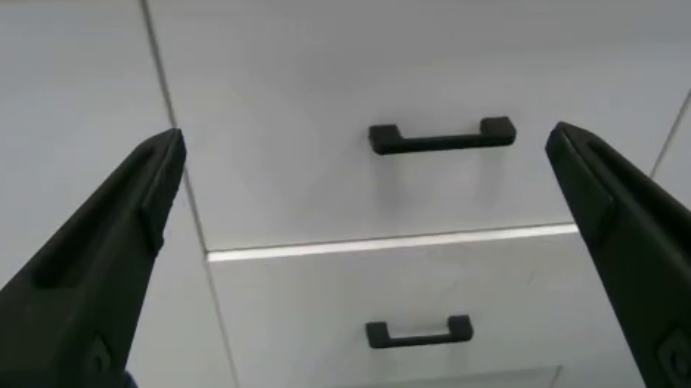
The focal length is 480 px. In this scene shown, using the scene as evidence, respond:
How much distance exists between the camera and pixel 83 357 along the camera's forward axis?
0.076 meters

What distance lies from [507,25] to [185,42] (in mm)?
210

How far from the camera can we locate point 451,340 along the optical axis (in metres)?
0.473

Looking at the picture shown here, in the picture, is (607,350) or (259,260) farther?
(607,350)

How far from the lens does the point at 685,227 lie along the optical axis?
9.1 centimetres

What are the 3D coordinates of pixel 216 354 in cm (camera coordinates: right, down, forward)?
(-12.7, 15.8, 47.9)

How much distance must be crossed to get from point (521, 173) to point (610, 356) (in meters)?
0.316

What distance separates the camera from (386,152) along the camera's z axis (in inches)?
13.61

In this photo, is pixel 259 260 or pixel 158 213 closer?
pixel 158 213

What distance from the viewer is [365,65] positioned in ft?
1.058

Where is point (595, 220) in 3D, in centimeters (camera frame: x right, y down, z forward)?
(5.6, 0.6, 11.0)

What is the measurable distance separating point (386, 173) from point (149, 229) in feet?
0.927

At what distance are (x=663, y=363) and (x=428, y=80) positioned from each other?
269 millimetres

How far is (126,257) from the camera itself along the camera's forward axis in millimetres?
94

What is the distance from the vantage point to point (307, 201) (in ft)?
1.259

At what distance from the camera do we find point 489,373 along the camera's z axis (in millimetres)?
561

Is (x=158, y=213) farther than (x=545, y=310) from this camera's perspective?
No

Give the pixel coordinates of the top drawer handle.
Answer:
(440,137)
